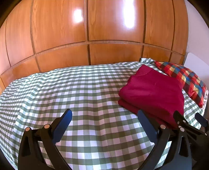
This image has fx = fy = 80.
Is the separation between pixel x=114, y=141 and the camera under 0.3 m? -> yes
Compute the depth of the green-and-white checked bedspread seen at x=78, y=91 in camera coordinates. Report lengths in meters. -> 0.28 m
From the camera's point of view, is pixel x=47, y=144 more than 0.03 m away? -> yes
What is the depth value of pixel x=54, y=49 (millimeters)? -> 406 mm
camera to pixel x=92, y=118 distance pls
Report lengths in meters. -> 0.20 m
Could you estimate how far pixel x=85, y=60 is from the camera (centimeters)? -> 50 cm
